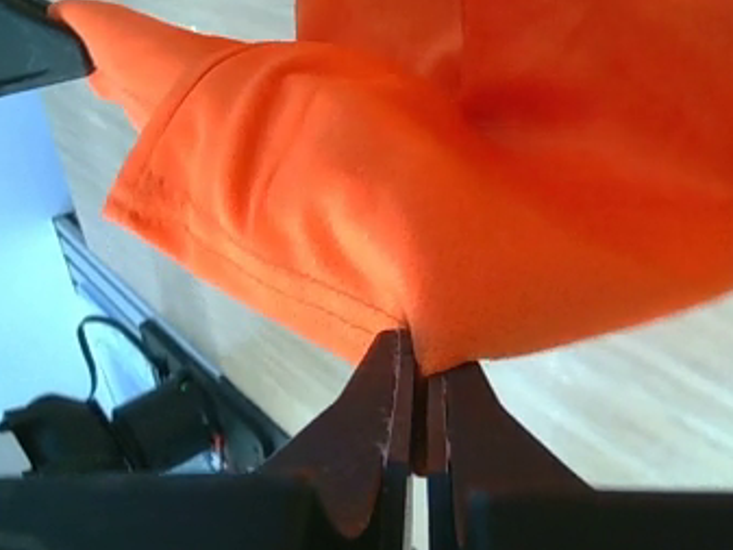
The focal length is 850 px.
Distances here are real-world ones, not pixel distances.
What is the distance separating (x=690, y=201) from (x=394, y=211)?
0.301 ft

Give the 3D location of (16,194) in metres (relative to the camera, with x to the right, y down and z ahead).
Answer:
(-0.337, -0.078, 0.850)

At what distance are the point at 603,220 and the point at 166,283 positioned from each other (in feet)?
1.66

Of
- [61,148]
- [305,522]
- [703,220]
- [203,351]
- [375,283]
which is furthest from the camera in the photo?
[61,148]

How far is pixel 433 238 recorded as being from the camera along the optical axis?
0.494ft

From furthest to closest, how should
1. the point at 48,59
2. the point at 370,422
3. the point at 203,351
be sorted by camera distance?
the point at 203,351, the point at 48,59, the point at 370,422

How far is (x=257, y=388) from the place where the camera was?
583mm

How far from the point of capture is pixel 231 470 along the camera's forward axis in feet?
2.18

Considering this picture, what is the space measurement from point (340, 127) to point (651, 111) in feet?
0.29

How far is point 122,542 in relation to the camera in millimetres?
35

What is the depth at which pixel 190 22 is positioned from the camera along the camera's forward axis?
43.9cm

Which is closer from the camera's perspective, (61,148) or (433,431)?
(433,431)

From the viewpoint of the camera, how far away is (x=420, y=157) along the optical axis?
16.9 centimetres

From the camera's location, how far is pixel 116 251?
73.5 centimetres

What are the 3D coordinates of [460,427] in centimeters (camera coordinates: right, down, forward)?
(1.1, 1.7, 9.8)

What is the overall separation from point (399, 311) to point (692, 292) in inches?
2.76

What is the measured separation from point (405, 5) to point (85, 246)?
609mm

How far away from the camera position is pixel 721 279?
182mm

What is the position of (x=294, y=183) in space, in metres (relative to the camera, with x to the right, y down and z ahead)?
(-0.014, -0.019, 0.177)

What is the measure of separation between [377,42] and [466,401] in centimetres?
21.8

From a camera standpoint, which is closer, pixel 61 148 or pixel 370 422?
pixel 370 422

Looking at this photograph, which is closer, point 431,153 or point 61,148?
point 431,153

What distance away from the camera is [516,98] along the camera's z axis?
0.812 ft
